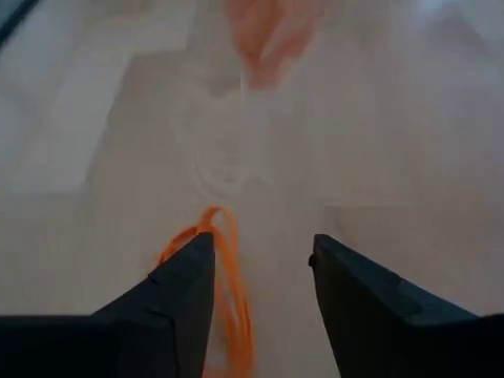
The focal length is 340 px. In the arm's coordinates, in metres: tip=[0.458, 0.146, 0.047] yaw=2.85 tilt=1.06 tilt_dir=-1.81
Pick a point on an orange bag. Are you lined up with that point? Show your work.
Orange bag: at (273, 24)
Going straight down, the gripper lands at: (261, 301)
Error right in the picture ≈ 0.023 m
Error up in the picture ≈ 0.225 m
Picture right, in the arm's axes = (cos(yaw), sin(yaw)) = (cos(2.85), sin(2.85)) = (-0.958, 0.287)
Picture up, in the arm's axes = (-sin(yaw), cos(yaw)) = (-0.287, -0.958)
Move = error right × picture right + error up × picture up = 0.023 × (-0.958, 0.287) + 0.225 × (-0.287, -0.958) = (-0.087, -0.209) m
Target = tip + move = (0.458, 0.146) + (-0.087, -0.209) = (0.371, -0.063) m
Length of the move = √((-0.087)² + (-0.209)²) = 0.226 m
Lined up (within 0.02 m)? 0.226 ≥ 0.02, so no
